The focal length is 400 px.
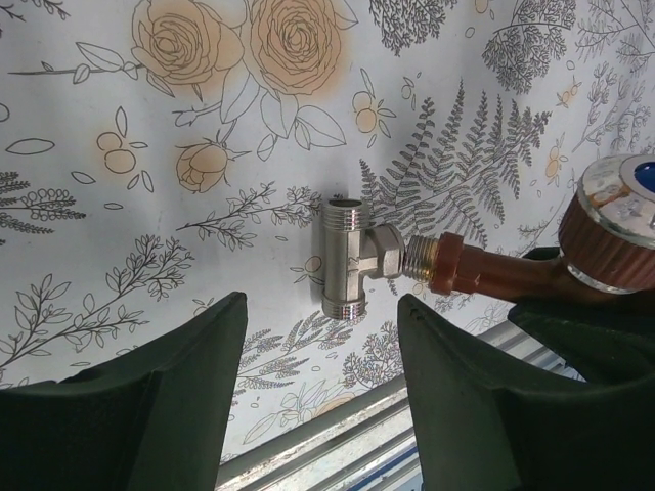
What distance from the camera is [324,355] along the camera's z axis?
0.201 m

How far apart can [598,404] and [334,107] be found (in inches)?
5.53

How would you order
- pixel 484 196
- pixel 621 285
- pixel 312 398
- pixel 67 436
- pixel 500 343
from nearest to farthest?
pixel 67 436 < pixel 621 285 < pixel 312 398 < pixel 484 196 < pixel 500 343

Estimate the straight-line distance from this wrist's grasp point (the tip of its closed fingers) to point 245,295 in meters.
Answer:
0.030

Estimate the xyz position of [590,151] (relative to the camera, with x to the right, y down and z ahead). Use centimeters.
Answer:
(18.1, -6.9, 27.4)

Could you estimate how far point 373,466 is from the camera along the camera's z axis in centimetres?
25.7

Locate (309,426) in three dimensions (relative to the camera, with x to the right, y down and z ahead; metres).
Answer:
(-0.011, 0.095, 0.214)

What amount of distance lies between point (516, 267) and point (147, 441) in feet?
0.459

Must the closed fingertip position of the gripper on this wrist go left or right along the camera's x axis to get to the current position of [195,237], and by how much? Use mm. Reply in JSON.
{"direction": "left", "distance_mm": 46}

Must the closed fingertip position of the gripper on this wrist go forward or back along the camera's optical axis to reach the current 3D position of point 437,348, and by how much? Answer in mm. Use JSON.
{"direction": "back", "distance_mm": 53}

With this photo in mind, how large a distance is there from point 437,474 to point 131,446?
0.072m

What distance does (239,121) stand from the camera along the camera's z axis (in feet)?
0.464

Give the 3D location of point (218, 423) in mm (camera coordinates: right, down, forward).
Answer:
(-32, 50, 115)

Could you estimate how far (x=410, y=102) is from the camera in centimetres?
17.9

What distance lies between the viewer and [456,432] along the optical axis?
8.2 centimetres

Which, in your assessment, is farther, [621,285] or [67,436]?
[621,285]

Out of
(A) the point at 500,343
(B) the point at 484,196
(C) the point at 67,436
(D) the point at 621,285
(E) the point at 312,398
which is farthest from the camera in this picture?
(A) the point at 500,343

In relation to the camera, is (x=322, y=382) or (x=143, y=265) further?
(x=322, y=382)

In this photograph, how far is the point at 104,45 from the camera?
0.114 metres

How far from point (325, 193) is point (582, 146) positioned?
0.204 meters

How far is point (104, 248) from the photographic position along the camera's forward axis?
5.17 inches

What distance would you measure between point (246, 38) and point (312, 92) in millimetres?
31

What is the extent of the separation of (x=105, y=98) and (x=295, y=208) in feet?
0.249

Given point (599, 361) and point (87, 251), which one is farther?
point (599, 361)

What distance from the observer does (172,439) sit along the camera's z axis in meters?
0.081

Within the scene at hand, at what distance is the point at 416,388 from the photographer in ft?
0.391

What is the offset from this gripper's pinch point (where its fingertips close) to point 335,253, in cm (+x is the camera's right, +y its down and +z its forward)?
(0.6, -1.7, 2.0)
